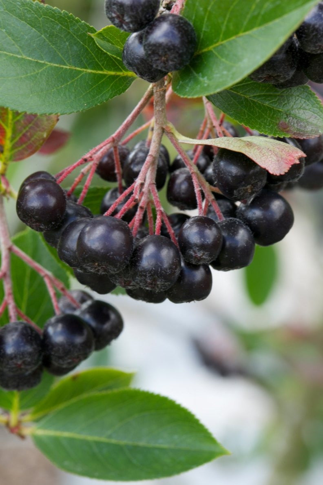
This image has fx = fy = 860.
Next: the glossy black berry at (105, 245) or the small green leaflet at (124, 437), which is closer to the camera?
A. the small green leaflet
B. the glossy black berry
B.

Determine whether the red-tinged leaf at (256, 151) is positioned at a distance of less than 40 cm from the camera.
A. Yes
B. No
A.

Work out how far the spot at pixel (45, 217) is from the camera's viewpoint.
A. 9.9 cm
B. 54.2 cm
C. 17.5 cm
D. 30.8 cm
C.

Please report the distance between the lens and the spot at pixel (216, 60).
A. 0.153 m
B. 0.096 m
A.

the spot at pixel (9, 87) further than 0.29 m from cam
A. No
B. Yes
A.

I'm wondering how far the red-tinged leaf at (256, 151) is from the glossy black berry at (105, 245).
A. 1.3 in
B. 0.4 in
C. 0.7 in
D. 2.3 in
A.

